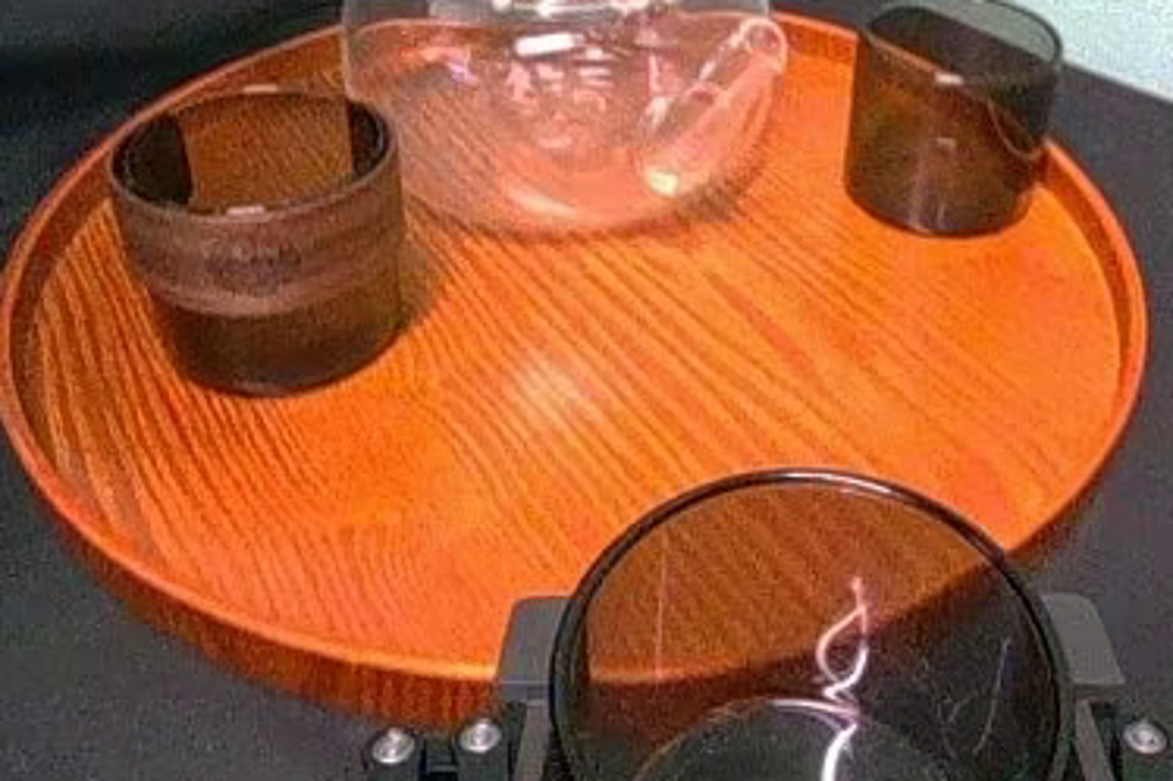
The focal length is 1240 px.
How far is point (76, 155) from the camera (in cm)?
42.3
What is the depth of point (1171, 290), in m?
0.40
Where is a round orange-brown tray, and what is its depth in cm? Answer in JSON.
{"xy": [337, 537], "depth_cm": 28.9}
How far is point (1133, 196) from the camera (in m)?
0.45
